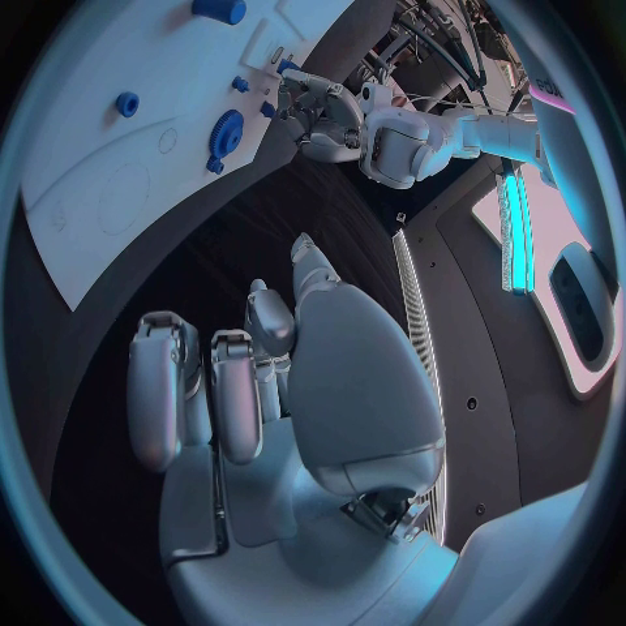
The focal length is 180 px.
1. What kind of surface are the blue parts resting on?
They are on a smooth, pale panel that resembles a tabletop.
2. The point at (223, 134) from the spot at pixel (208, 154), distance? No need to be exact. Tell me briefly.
I get 3 centimeters.
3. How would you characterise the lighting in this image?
The scene is rather dim, with a cool bluish tint and bright glowing strips on the right.
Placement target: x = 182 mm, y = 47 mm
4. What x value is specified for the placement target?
182 mm
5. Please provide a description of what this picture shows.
A circular wide-angle view shows a grey robotic hand in the foreground, with a second robotic hand and arm near several blue parts on a pale surface.
